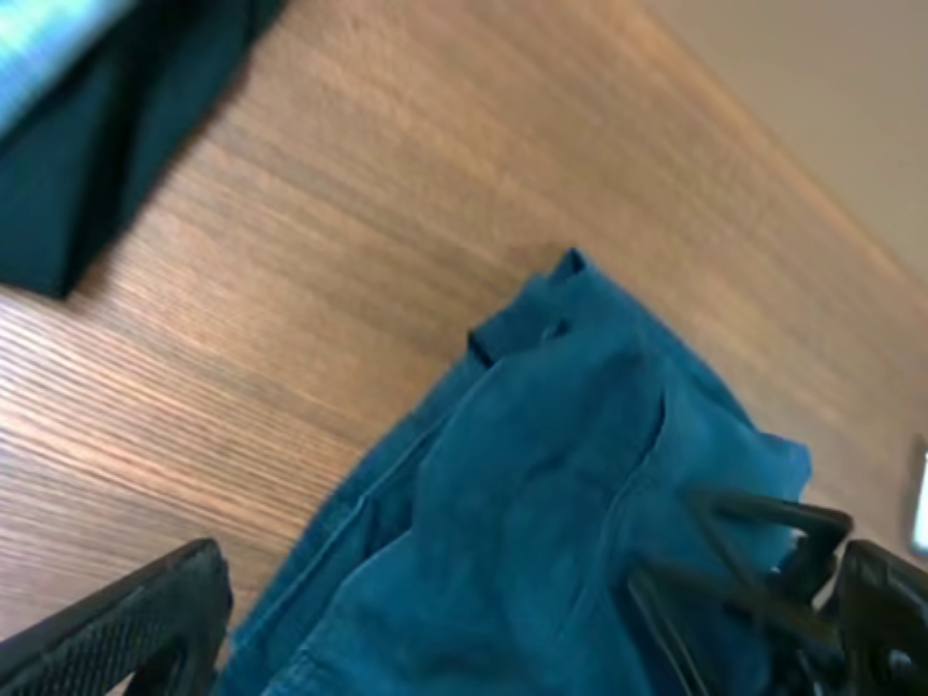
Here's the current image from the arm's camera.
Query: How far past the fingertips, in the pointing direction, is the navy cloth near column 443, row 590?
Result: approximately 12.0 cm
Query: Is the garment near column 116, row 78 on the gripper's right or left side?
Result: left
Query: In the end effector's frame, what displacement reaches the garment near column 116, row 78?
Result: left: 14.6 cm, up: 6.2 cm and forward: 16.5 cm
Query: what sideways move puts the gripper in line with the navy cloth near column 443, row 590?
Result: left: 3.8 cm
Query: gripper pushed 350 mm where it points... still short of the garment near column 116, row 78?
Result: nope
